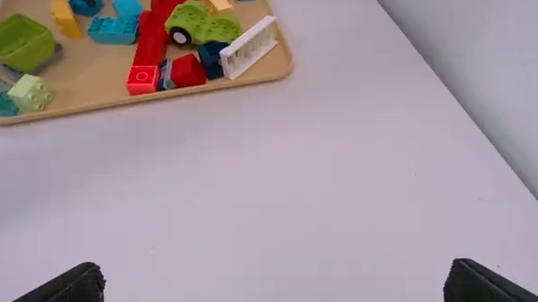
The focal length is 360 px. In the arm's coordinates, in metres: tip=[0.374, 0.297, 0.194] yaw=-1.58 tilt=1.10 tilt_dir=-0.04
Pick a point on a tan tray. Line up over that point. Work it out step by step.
Tan tray: pixel (86, 80)
Where the gripper would land: below the picture
Offset right in the picture ≈ -0.226 m
Offset up in the picture ≈ 0.308 m
Picture right, in the arm's axes = (cos(yaw), sin(yaw)) = (cos(-1.58), sin(-1.58)) = (-0.009, -1.000)
Picture up, in the arm's axes = (-sin(yaw), cos(yaw)) = (1.000, -0.009)
Move = offset right × picture right + offset up × picture up = -0.226 × (-0.009, -1.000) + 0.308 × (1.000, -0.009) = (0.310, 0.223) m
New position = tip + move = (0.374, 0.297) + (0.310, 0.223) = (0.684, 0.520) m
Distance to move = √(0.310² + 0.223²) = 0.382 m
Lined up already (within 0.02 m)? 0.382 ≥ 0.02, so no
